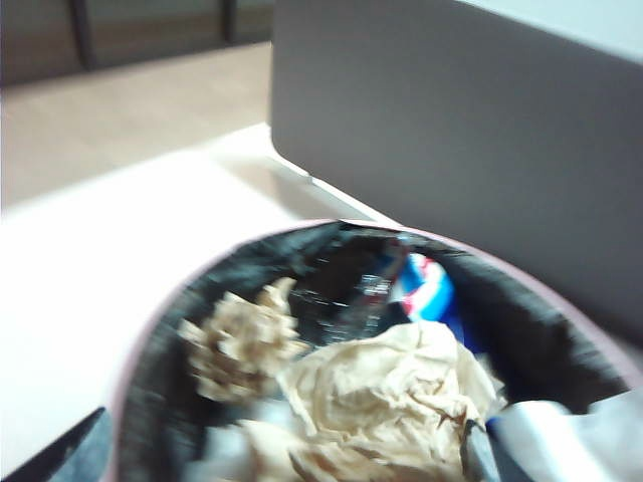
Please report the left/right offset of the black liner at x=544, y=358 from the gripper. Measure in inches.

right: 4.9 inches

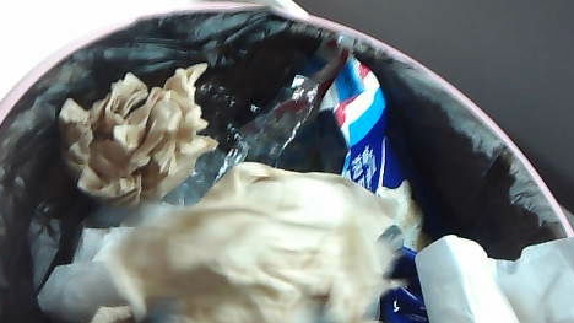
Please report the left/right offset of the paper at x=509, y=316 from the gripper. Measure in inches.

right: 3.6 inches

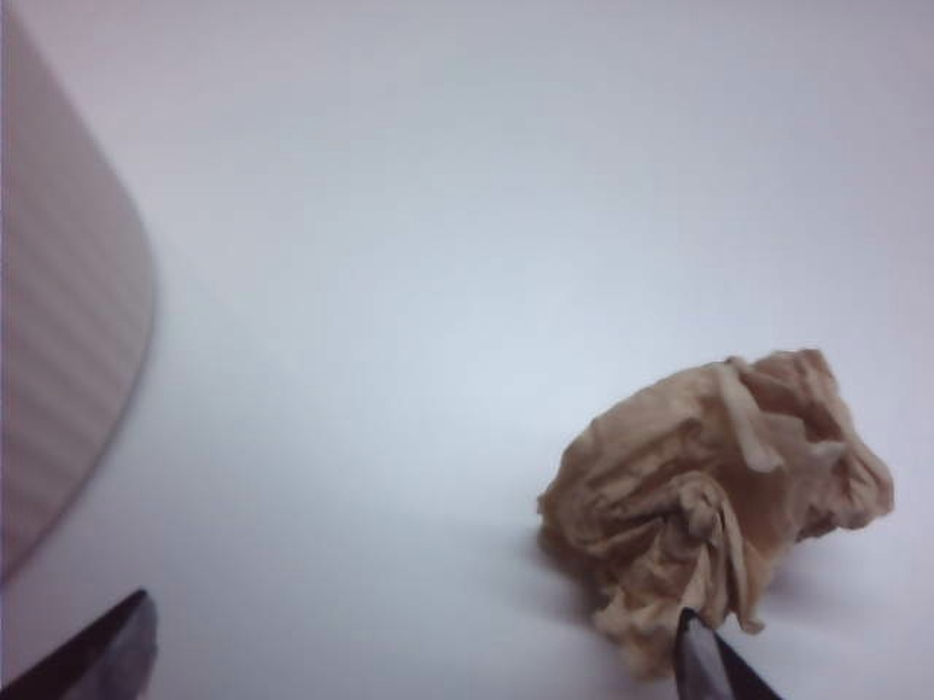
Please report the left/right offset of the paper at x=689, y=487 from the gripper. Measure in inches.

right: 1.8 inches

